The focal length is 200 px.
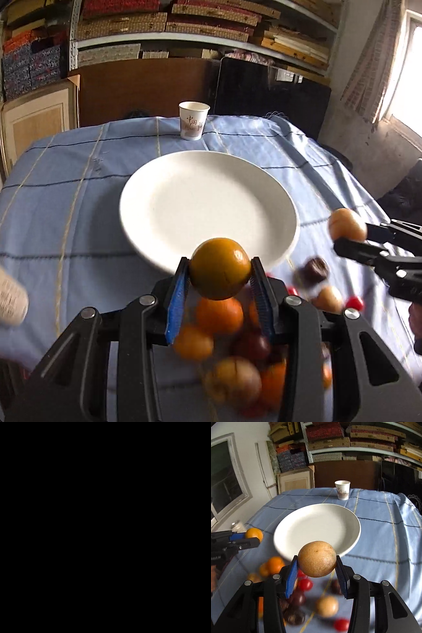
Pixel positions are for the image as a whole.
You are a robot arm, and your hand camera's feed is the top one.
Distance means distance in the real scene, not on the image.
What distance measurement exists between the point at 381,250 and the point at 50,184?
496 millimetres

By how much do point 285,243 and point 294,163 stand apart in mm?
299

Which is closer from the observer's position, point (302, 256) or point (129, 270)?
point (129, 270)

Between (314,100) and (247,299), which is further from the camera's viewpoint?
(314,100)

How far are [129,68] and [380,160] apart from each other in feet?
5.896

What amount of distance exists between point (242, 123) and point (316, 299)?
545 mm

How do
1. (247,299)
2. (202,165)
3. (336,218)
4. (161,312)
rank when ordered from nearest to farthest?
(161,312) → (336,218) → (247,299) → (202,165)

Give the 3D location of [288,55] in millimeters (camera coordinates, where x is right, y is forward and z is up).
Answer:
(552, 1056, 1149)

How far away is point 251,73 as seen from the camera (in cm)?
102.0

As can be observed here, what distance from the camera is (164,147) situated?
43.0 centimetres

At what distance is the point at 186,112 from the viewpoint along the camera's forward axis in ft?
1.353

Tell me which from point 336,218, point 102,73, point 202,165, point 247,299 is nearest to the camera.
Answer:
point 336,218

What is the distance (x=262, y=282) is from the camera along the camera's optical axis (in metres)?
0.086

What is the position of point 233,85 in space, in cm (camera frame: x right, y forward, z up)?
(13.2, 106.1, 77.7)

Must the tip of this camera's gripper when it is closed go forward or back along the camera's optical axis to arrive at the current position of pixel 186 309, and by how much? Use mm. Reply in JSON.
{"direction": "forward", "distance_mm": 73}

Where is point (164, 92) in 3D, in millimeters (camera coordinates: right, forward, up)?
(-293, 1051, 731)

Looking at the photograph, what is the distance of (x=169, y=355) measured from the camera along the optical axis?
0.535ft

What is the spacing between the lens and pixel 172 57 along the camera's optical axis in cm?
93.0

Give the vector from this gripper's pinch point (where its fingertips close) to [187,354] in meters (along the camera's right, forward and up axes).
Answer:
(-0.029, 0.020, -0.097)

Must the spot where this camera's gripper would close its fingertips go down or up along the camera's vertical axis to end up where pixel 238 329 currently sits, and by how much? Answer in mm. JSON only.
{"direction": "down", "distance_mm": 82}

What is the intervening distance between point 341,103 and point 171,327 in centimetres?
182.7

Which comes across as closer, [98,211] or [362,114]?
[98,211]

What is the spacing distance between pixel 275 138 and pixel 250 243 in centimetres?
41.8

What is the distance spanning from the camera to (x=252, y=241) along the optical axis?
0.902 ft

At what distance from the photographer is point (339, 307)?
19.5 centimetres

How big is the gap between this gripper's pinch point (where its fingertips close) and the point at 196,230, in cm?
14.9

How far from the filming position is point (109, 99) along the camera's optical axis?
95.5 centimetres
